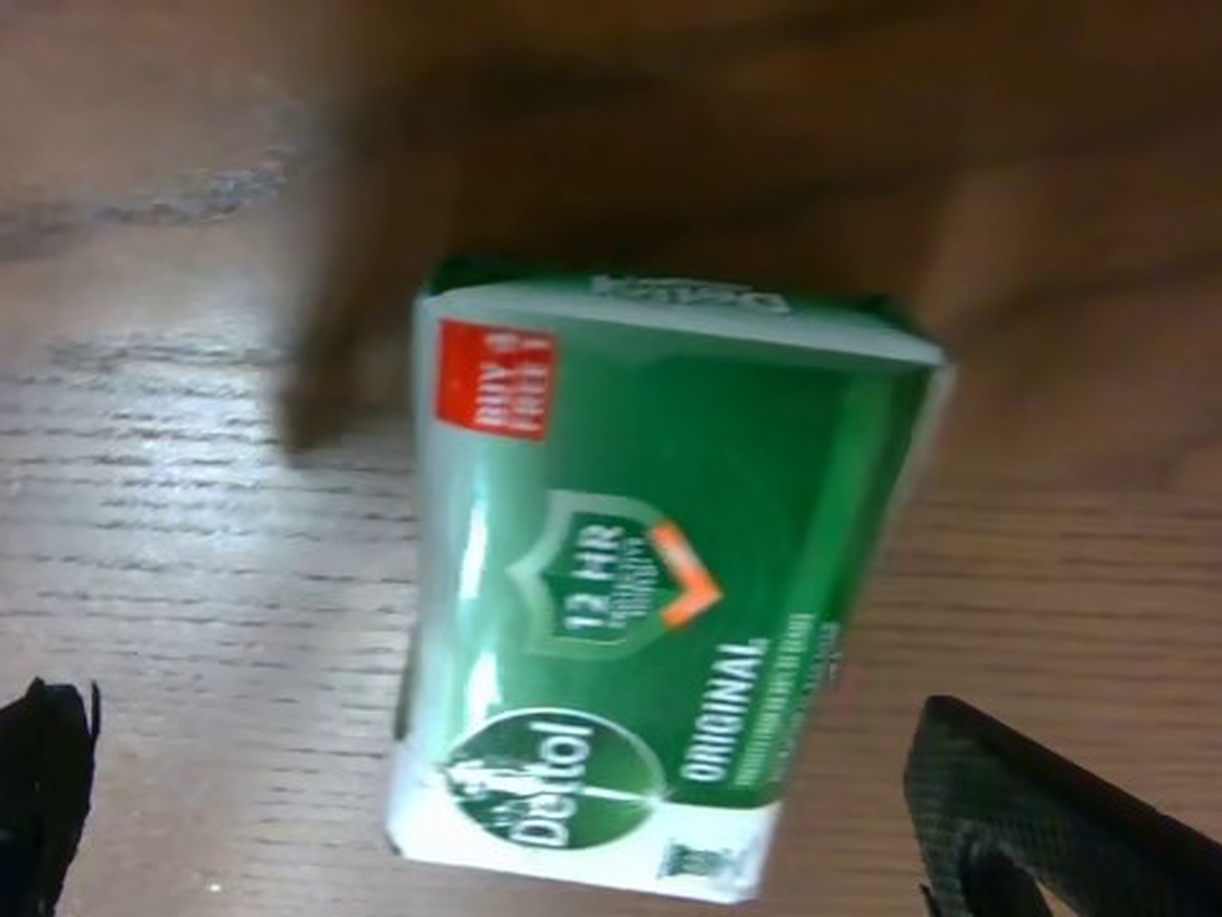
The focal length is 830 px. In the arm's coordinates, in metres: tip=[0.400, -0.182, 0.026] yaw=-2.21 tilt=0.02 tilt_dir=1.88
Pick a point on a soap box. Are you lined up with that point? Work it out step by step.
Soap box: at (658, 587)
Going straight down, the gripper lands at: (495, 713)
Gap right in the picture: about 0.018 m
Gap up in the picture: about 0.020 m
Picture right, in the arm's axes = (cos(yaw), sin(yaw)) = (cos(-2.21), sin(-2.21)) = (-0.597, -0.803)
Picture up, in the arm's axes = (-sin(yaw), cos(yaw)) = (0.803, -0.597)
Move = gap right * picture right + gap up * picture up = 0.018 * (-0.597, -0.803) + 0.020 * (0.803, -0.597) = (0.005, -0.026) m
Target = tip + move = (0.400, -0.182) + (0.005, -0.026) = (0.405, -0.208) m
Distance to move = sqrt(0.005^2 + (-0.026)^2) = 0.026 m
Lined up (within 0.02 m)? 0.026 >= 0.02, so no
